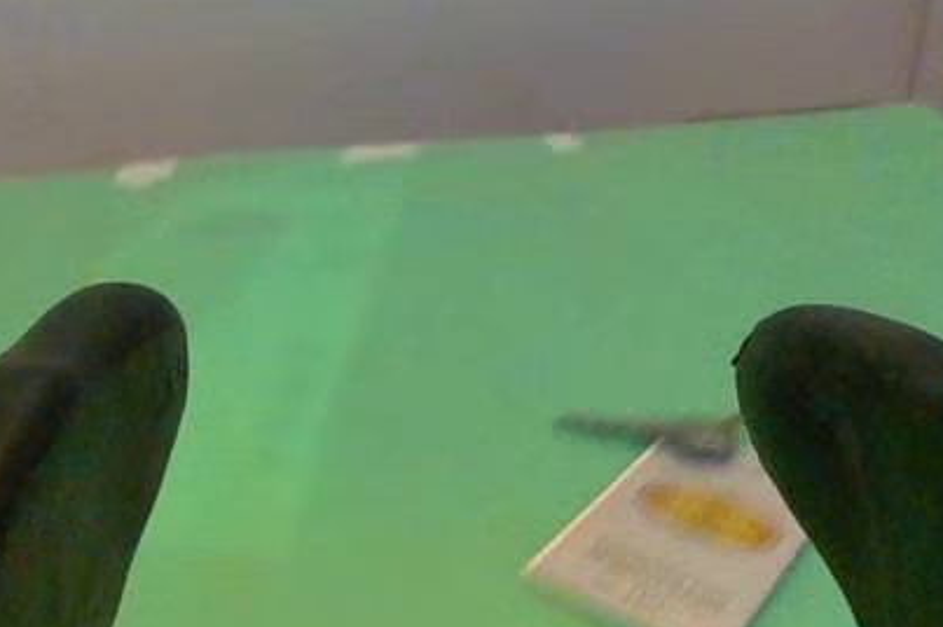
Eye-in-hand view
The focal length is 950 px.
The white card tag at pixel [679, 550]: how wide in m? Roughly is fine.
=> 0.05
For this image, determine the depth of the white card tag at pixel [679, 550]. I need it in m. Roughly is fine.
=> 0.24
